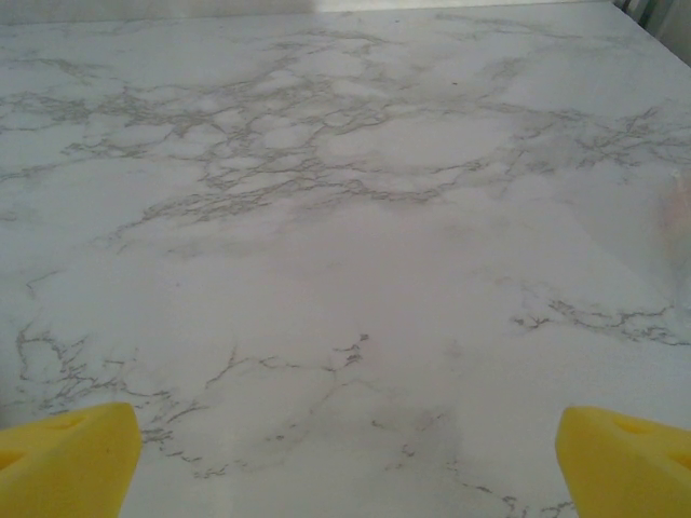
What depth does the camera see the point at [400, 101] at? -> Around 0.293 metres.
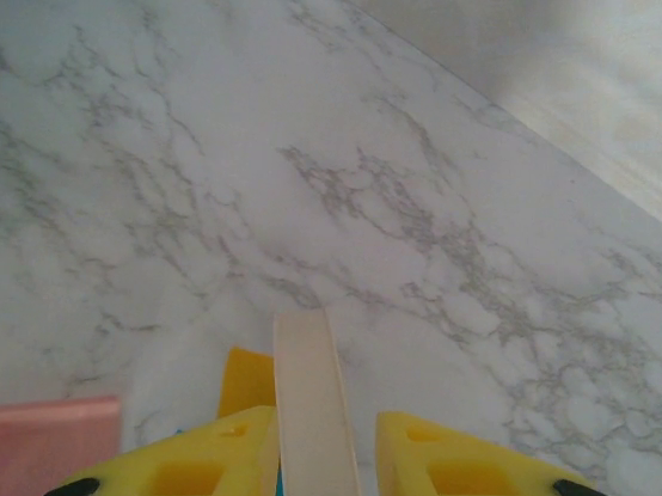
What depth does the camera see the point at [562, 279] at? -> Around 0.330 metres.
